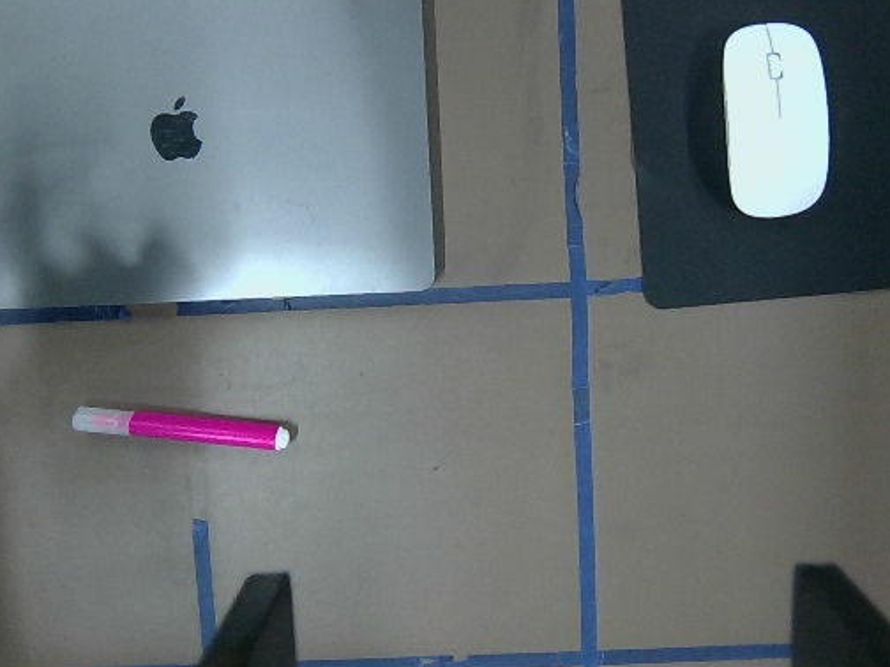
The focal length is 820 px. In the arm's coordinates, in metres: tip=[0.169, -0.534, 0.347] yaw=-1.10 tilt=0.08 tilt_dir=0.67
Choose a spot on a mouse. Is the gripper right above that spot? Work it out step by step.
Mouse: pixel (777, 119)
Spot straight below the gripper: (510, 372)
Offset right in the picture ≈ 0.155 m
Offset up in the picture ≈ 0.146 m
Picture right, in the arm's axes = (cos(yaw), sin(yaw)) = (cos(-1.10), sin(-1.10)) = (0.454, -0.891)
Picture up, in the arm's axes = (-sin(yaw), cos(yaw)) = (0.891, 0.454)
Move = offset right · picture right + offset up · picture up = 0.155 · (0.454, -0.891) + 0.146 · (0.891, 0.454) = (0.200, -0.072) m
New position = tip + move = (0.169, -0.534) + (0.200, -0.072) = (0.369, -0.606) m
Length of the move = √(0.200² + (-0.072)²) = 0.213 m
Lined up (within 0.02 m)? 0.213 ≥ 0.02, so no
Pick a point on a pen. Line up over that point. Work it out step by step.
Pen: pixel (142, 424)
Spot straight below the gripper: (510, 372)
Offset right in the picture ≈ -0.224 m
Offset up in the picture ≈ -0.026 m
Picture right, in the arm's axes = (cos(yaw), sin(yaw)) = (cos(-1.10), sin(-1.10)) = (0.454, -0.891)
Picture up, in the arm's axes = (-sin(yaw), cos(yaw)) = (0.891, 0.454)
Move = offset right · picture right + offset up · picture up = -0.224 · (0.454, -0.891) + (-0.026) · (0.891, 0.454) = (-0.125, 0.188) m
New position = tip + move = (0.169, -0.534) + (-0.125, 0.188) = (0.044, -0.346) m
Length of the move = √((-0.125)² + 0.188²) = 0.226 m
Lined up before the move (within 0.02 m)? 0.226 ≥ 0.02, so no
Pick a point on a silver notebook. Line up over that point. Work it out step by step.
Silver notebook: pixel (165, 122)
Spot straight below the gripper: (510, 372)
Offset right in the picture ≈ -0.201 m
Offset up in the picture ≈ 0.155 m
Picture right, in the arm's axes = (cos(yaw), sin(yaw)) = (cos(-1.10), sin(-1.10)) = (0.454, -0.891)
Picture up, in the arm's axes = (-sin(yaw), cos(yaw)) = (0.891, 0.454)
Move = offset right · picture right + offset up · picture up = -0.201 · (0.454, -0.891) + 0.155 · (0.891, 0.454) = (0.047, 0.249) m
New position = tip + move = (0.169, -0.534) + (0.047, 0.249) = (0.216, -0.285) m
Length of the move = √(0.047² + 0.249²) = 0.253 m
Lined up before the move (within 0.02 m)? 0.253 ≥ 0.02, so no
